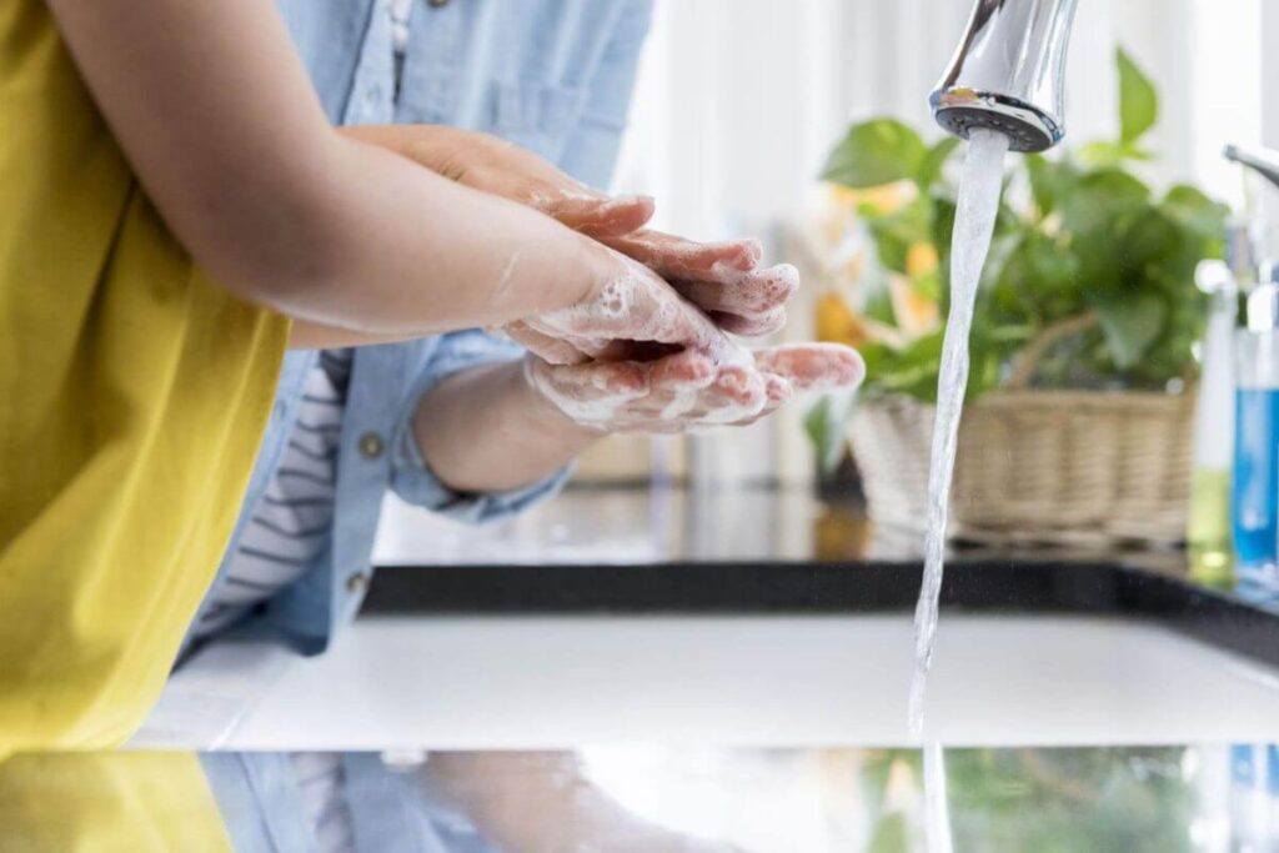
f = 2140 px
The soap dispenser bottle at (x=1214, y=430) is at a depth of 1.32 meters.
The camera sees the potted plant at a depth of 1.48 meters.
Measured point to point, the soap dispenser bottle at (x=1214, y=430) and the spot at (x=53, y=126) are 0.78 meters apart.
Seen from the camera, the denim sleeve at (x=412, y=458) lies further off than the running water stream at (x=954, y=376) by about 0.27 meters.
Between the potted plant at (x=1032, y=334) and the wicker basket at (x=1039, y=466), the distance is 0.10 meters.
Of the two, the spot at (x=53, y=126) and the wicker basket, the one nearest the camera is the spot at (x=53, y=126).
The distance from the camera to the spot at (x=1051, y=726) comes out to 1.17 meters.
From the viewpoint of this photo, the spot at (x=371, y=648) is 1.30 meters away.
